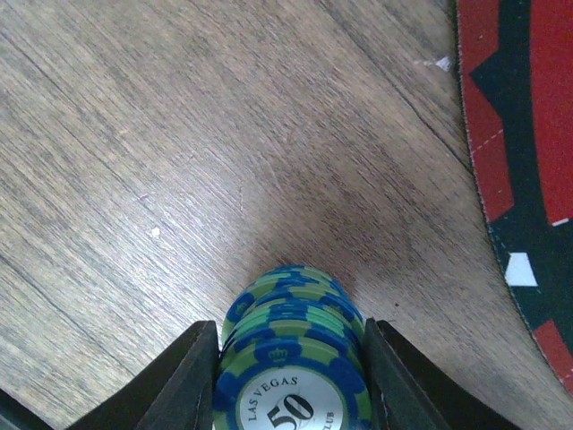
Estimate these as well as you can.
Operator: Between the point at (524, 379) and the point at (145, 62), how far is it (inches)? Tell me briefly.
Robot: Best guess: 6.8 inches.
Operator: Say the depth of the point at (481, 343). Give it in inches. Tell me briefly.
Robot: 4.9 inches or so.
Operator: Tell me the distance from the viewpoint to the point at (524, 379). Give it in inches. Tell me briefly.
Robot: Roughly 5.0 inches from the viewpoint.
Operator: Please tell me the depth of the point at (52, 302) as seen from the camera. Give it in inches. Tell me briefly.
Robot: The depth is 5.0 inches.
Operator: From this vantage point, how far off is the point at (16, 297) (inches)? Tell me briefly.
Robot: Approximately 5.0 inches.
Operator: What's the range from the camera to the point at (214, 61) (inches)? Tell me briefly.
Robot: 4.3 inches or so.
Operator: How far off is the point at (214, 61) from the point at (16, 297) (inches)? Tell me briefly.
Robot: approx 4.4 inches
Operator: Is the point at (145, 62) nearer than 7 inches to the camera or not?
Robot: yep
